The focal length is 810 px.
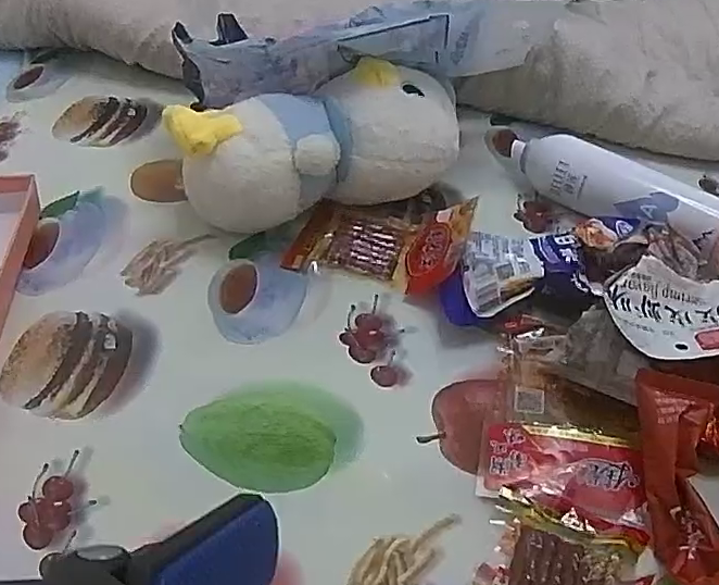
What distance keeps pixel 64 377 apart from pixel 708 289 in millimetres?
441

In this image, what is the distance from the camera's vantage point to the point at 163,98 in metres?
0.78

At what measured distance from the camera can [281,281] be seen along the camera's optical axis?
1.929 ft

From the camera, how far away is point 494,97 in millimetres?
781

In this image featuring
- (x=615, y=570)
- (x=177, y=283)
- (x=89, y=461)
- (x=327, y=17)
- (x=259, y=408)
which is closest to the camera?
(x=615, y=570)

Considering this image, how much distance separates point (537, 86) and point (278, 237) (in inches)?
12.21

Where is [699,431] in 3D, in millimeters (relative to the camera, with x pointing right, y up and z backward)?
(195, -81, -436)

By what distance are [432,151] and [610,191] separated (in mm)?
154

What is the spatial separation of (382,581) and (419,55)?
41.2 centimetres

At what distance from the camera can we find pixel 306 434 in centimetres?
48.1

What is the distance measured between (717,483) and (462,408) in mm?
170

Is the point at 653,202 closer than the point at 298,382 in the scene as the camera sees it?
No

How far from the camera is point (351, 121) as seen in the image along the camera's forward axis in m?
0.61

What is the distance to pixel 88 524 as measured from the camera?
0.42 metres

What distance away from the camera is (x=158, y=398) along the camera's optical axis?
1.618 ft

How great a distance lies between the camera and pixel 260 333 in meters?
0.55

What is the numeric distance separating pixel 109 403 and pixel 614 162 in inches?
17.39

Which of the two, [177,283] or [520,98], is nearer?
[177,283]

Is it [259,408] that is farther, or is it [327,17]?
[327,17]

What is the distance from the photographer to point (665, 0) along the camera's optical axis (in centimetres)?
87.3

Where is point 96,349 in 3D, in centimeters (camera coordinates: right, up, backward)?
(-17.7, -3.6, -52.0)

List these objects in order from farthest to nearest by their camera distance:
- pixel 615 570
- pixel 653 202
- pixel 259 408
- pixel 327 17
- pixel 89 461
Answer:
pixel 327 17, pixel 653 202, pixel 259 408, pixel 89 461, pixel 615 570

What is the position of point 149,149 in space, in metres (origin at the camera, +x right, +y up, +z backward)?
(-0.192, 0.126, -0.709)
